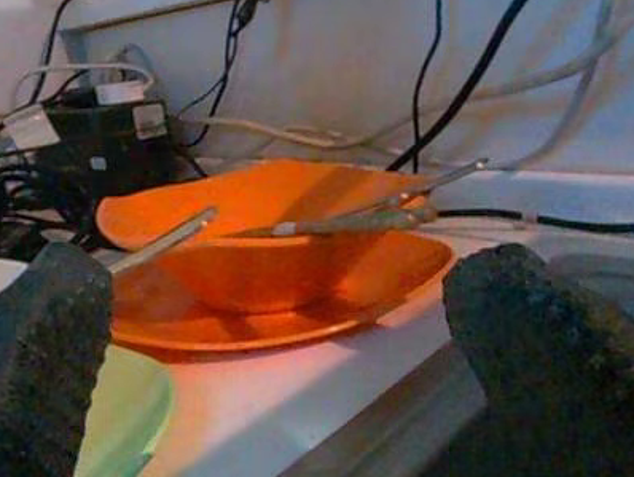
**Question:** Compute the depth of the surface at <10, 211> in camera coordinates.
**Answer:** Looks like 50.5 cm.

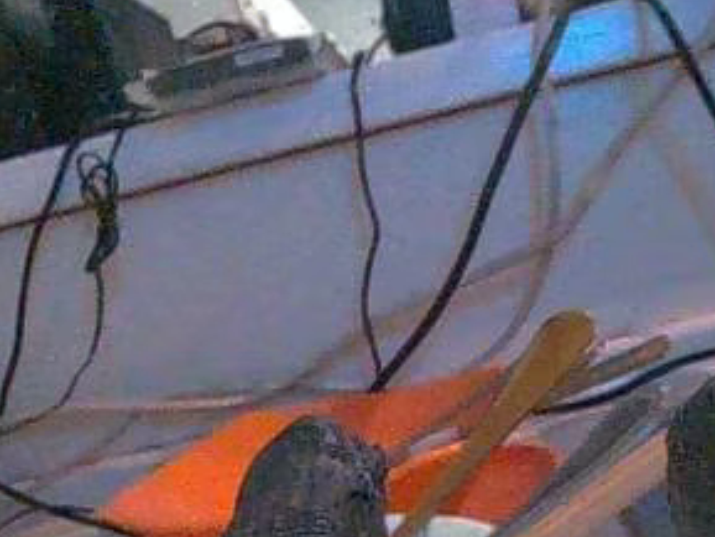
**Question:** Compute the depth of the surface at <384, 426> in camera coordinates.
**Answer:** Looks like 49.3 cm.

